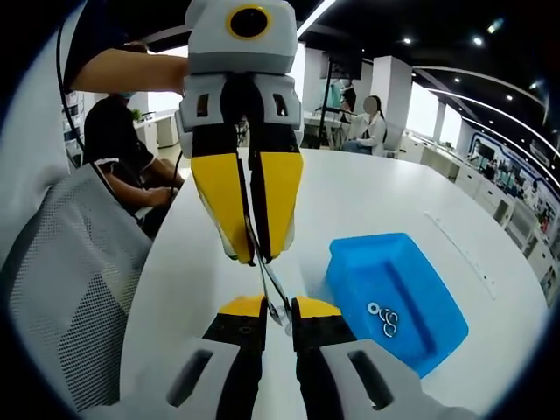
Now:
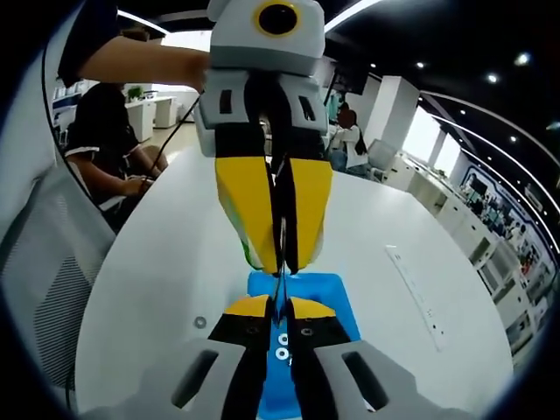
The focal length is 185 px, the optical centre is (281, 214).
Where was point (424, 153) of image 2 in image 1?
[428, 128]
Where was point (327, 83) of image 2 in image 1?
[324, 73]
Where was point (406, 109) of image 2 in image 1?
[402, 87]
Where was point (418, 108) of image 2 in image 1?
[413, 84]
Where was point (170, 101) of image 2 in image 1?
[169, 119]
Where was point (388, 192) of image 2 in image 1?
[405, 166]
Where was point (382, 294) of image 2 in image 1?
[436, 252]
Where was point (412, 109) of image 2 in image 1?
[408, 86]
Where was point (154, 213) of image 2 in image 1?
[194, 210]
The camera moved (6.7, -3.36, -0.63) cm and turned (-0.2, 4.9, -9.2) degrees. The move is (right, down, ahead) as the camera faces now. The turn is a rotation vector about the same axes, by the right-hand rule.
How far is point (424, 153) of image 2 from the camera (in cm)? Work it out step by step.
Same point in image 1: (428, 128)
Lens distortion: too large to triangulate
Depth by eye ≈ 391.1 cm
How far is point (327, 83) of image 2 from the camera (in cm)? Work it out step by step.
Same point in image 1: (324, 73)
Lens distortion: too large to triangulate
Depth by eye ≈ 154.0 cm
